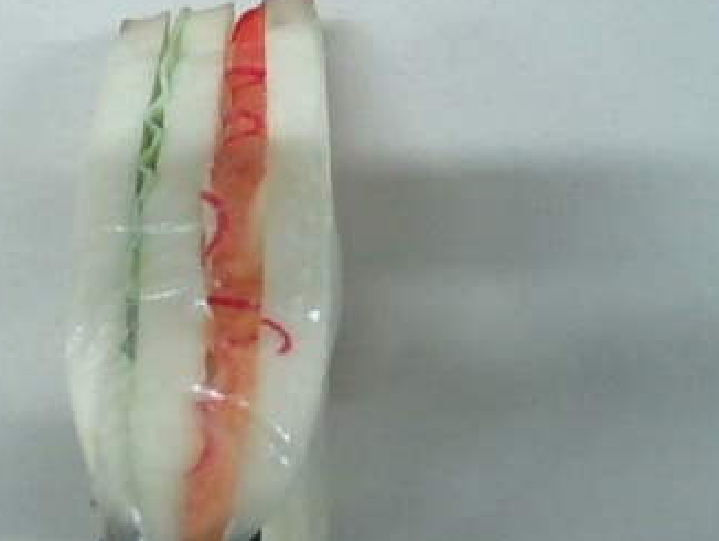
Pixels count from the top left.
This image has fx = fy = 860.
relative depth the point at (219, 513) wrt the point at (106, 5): -8.2 centimeters
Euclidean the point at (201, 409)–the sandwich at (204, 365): 0.8 centimeters
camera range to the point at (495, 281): 25.1 centimeters
